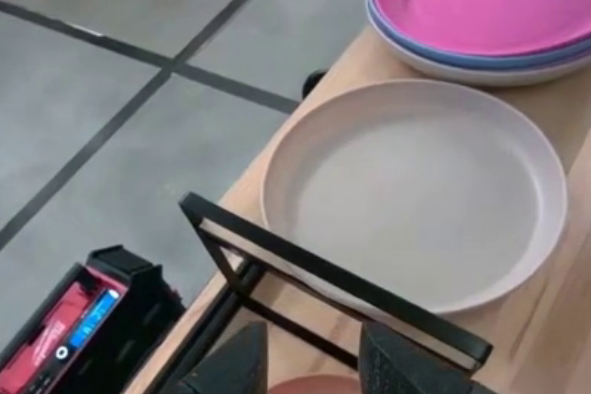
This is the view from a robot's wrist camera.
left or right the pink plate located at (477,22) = Right.
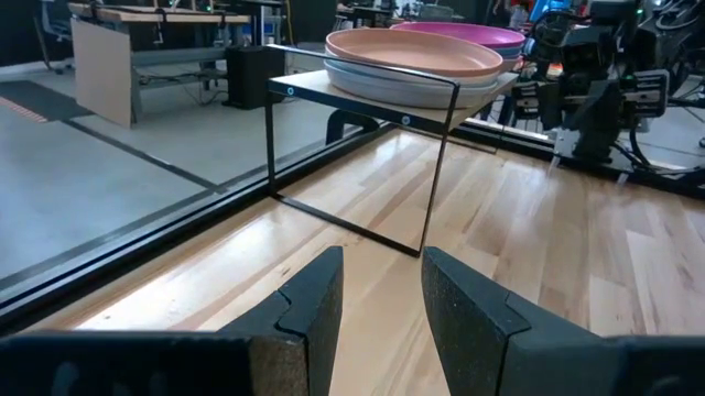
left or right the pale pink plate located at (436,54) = Right.
